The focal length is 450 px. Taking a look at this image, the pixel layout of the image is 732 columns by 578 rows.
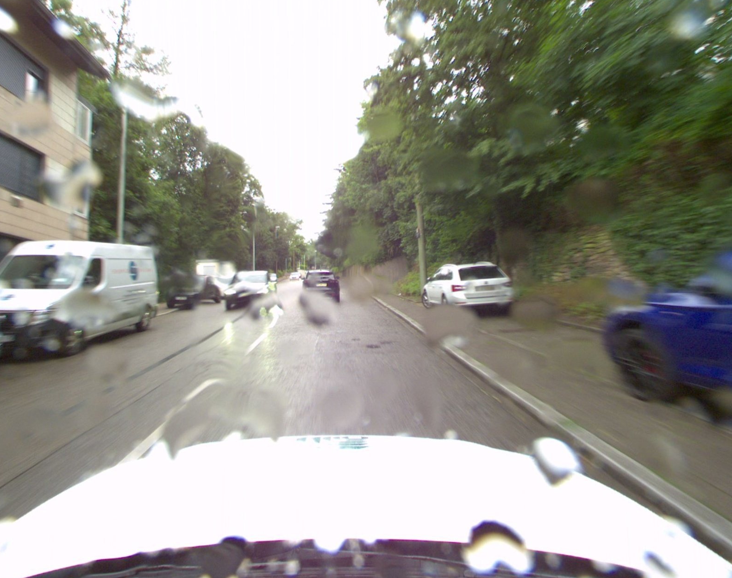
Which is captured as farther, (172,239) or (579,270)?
(172,239)

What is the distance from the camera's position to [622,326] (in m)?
5.33

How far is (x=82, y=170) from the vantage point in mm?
15092

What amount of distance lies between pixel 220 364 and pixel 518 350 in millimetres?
5030

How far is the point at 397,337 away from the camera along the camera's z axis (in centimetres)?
1030

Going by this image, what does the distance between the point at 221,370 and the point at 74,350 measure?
392 cm

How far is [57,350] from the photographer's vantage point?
8266 millimetres

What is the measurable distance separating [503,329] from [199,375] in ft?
21.2

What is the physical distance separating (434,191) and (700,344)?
12.4m

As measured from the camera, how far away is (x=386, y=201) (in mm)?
33878

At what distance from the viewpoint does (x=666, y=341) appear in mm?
4528

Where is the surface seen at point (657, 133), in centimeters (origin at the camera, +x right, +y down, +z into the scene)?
(548, -296, 899)

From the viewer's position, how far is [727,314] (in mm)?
3927

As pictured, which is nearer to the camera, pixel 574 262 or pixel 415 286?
pixel 574 262

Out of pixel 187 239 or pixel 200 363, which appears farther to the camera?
pixel 187 239

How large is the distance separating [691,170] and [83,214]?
57.4 ft

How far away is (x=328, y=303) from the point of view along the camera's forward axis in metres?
20.9

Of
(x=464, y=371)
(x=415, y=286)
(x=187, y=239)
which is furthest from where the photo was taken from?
(x=187, y=239)

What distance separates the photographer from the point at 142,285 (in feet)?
39.2

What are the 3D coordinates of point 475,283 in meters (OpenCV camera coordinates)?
(2.82, -0.17, 12.24)

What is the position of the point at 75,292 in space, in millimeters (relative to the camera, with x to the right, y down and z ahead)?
(-5991, 71, 8705)

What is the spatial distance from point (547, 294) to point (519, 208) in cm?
449

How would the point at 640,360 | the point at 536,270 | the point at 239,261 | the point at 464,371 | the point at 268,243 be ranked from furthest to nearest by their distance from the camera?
the point at 268,243, the point at 239,261, the point at 536,270, the point at 464,371, the point at 640,360
